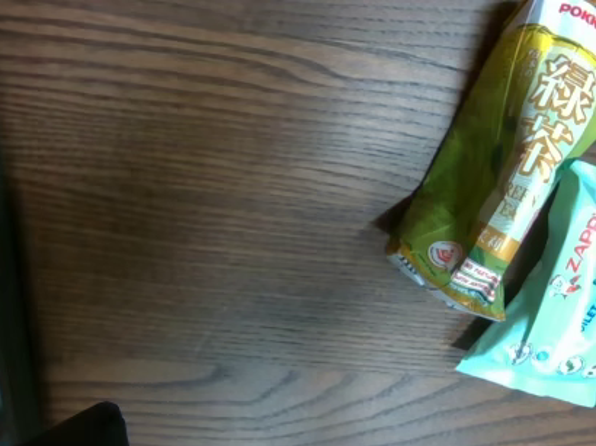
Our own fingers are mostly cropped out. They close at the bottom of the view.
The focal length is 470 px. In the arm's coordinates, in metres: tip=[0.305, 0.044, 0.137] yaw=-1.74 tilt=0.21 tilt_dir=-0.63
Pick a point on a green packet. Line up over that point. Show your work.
Green packet: pixel (548, 353)
Where the gripper would land: (336, 254)
Error right in the picture ~ 0.103 m
Error up in the picture ~ -0.045 m
Picture right, in the arm's axes = (cos(yaw), sin(yaw)) = (cos(-1.74), sin(-1.74)) = (-0.168, -0.986)
Picture up, in the arm's axes = (-sin(yaw), cos(yaw)) = (0.986, -0.168)
Move = error right * picture right + error up * picture up = 0.103 * (-0.168, -0.986) + (-0.045) * (0.986, -0.168) = (-0.062, -0.094) m
New position = tip + move = (0.305, 0.044) + (-0.062, -0.094) = (0.243, -0.050) m
Length of the move = sqrt((-0.062)**2 + (-0.094)**2) = 0.113 m
Already lined up (within 0.02 m)? 0.113 >= 0.02, so no
